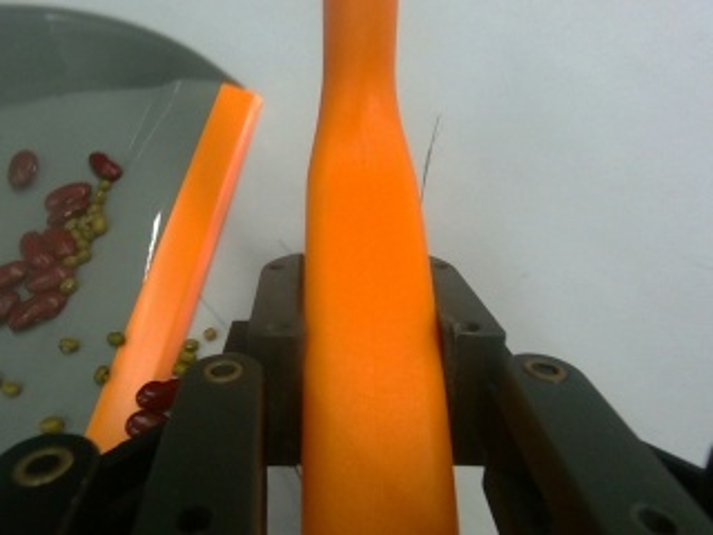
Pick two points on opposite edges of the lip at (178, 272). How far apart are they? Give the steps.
Actual size ≈ 1.8 cm
Opposite edges: (152, 262), (204, 282)
Apparent size = √((204 - 152)² + (282 - 262)²) = 56 px
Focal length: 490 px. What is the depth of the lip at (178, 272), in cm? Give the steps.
Distance = focal length · actual size / apparent size = 490 · 1.8 / 56 = 15.8 cm
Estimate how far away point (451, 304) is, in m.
0.08
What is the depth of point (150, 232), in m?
0.17
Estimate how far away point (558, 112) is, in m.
0.20
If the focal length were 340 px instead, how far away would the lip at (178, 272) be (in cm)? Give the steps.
Distance = focal length · actual size / apparent size = 340 · 1.8 / 56 = 10.9 cm
